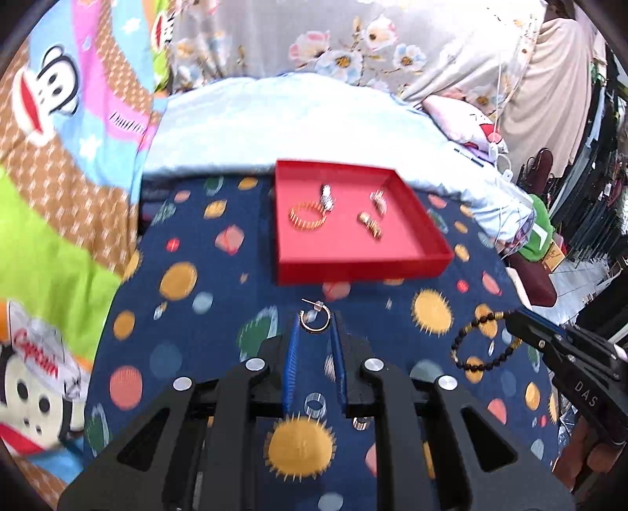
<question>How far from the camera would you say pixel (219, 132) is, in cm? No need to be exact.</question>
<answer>Pixel (219, 132) sits about 49 cm away.</answer>
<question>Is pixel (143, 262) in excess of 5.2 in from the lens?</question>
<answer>Yes</answer>
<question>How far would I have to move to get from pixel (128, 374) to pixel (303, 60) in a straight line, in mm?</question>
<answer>Best guess: 1244 mm.</answer>
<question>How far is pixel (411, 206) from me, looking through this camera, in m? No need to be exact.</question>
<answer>It's about 0.41 m away.</answer>
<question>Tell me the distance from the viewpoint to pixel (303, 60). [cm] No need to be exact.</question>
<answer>Maybe 85 cm.</answer>
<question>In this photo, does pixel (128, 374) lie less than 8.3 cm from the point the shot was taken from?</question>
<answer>No</answer>
